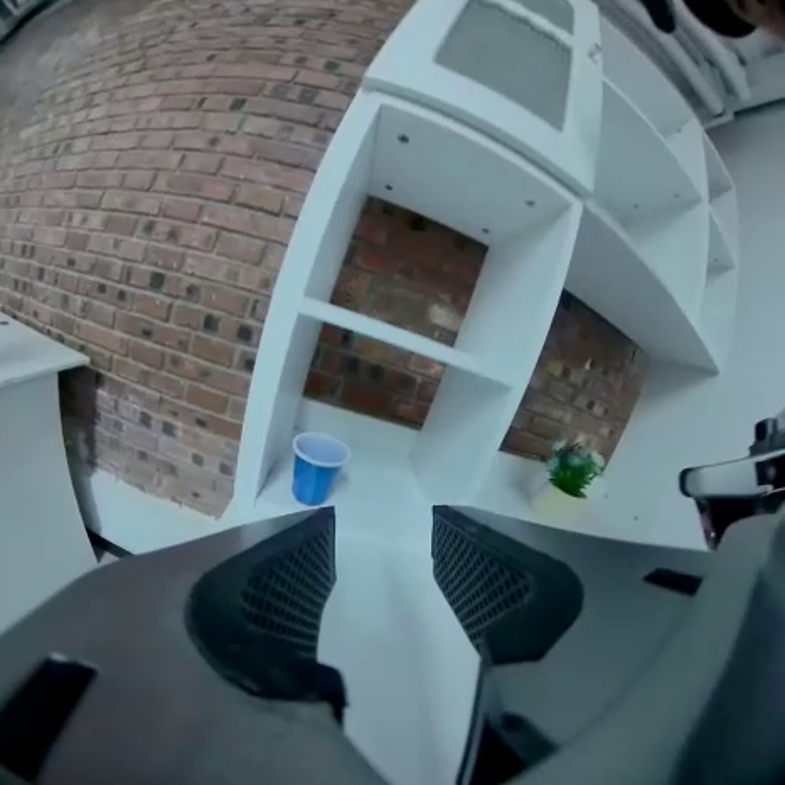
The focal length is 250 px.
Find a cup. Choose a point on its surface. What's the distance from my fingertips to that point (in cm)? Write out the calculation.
Where the fingertips would meet: pixel (404, 504), depth ≈ 11.0 cm
Cup: pixel (320, 465), depth ≈ 28.2 cm
Forward = object depth − fingertip depth = 28.2 − 11.0 = 17.2 cm
Right of the fingertips ≈ -8.4 cm
Down from the fingertips ≈ 3.7 cm
Straight-line distance = √(forward² + right² + down²) = √(17.2² + (-8.4)² + 3.7²) = 19.5 cm
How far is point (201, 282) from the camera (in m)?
0.473
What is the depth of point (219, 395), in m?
0.544
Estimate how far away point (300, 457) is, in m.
0.283
